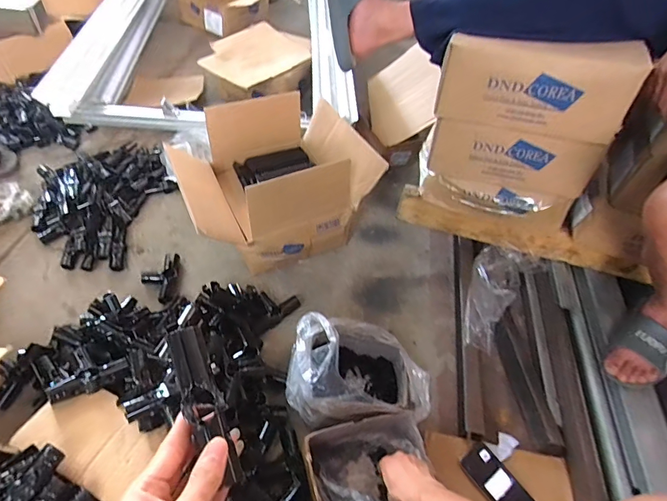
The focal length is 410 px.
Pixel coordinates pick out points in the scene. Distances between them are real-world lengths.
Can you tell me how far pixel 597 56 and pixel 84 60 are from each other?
135.3cm

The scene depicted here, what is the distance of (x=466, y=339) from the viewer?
0.935m

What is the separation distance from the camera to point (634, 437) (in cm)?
82.7

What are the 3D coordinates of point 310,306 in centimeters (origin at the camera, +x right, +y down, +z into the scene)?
(-5.6, 13.4, 97.1)

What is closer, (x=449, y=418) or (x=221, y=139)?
(x=449, y=418)

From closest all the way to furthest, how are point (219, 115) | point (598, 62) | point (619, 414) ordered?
point (598, 62) → point (619, 414) → point (219, 115)

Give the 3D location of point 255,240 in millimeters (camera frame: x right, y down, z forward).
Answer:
(-185, -22, 951)

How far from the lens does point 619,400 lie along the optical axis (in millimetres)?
861

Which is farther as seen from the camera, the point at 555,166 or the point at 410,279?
the point at 410,279

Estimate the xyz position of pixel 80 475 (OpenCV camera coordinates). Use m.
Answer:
(-0.375, 0.332, 0.569)

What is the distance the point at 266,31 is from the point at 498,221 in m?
1.206

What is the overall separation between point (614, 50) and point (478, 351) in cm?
60.3

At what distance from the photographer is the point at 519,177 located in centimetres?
90.9

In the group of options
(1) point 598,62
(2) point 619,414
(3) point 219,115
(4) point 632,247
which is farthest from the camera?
(3) point 219,115

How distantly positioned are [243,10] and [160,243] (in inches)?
52.05

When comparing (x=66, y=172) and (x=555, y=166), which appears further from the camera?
(x=66, y=172)

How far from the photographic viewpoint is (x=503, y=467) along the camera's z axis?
31.78 inches

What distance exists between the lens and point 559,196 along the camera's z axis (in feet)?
3.048

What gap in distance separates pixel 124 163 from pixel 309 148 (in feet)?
1.803

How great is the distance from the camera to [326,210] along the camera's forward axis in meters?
1.008

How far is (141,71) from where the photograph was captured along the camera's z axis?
164.0 centimetres

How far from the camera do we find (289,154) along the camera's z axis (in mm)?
1213

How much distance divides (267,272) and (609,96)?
77.5cm
